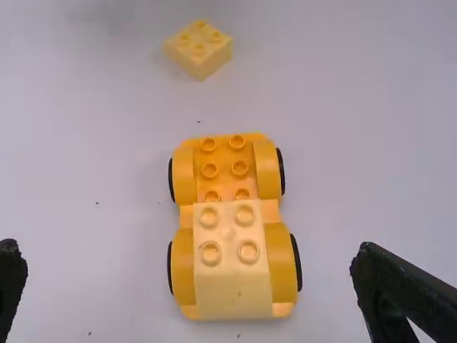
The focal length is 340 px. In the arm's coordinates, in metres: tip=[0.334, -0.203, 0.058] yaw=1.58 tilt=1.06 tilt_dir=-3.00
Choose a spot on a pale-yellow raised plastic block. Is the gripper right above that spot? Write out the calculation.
Pale-yellow raised plastic block: at (233, 284)
Where the gripper would land: (220, 295)
Offset right in the image ≈ 0.006 m
Offset up in the image ≈ 0.004 m
Image right, in the arm's axes = (cos(yaw), sin(yaw)) = (cos(1.58), sin(1.58)) = (-0.009, 1.000)
Image up, in the arm's axes = (-sin(yaw), cos(yaw)) = (-1.000, -0.009)
Move = offset right × image right + offset up × image up = 0.006 × (-0.009, 1.000) + 0.004 × (-1.000, -0.009) = (-0.004, 0.006) m
Goal = tip + move = (0.334, -0.203) + (-0.004, 0.006) = (0.330, -0.197) m
Distance to move = √((-0.004)² + 0.006²) = 0.007 m
Lined up (within 0.02 m)? 0.007 < 0.02, so yes
